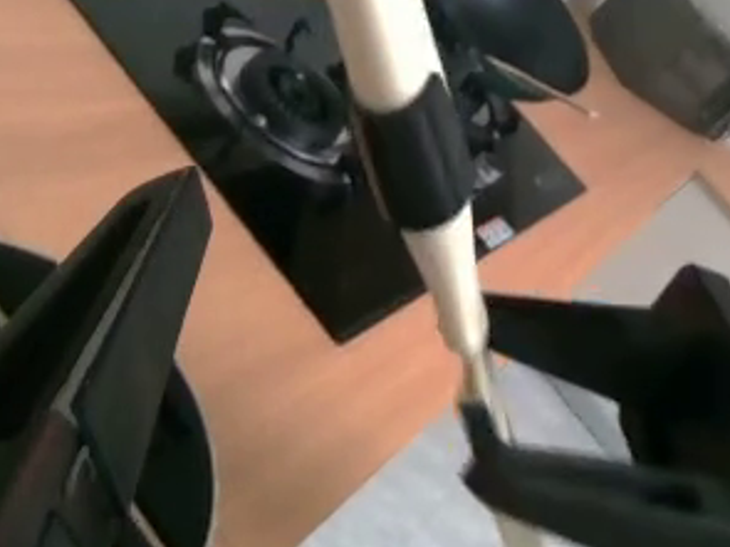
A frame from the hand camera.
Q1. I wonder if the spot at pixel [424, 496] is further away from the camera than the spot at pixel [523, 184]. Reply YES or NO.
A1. YES.

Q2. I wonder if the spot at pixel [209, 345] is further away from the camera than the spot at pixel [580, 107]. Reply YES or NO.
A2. NO.

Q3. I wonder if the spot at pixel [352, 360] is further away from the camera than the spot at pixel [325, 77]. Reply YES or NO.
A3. NO.

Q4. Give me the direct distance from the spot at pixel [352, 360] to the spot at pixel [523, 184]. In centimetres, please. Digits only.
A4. 45

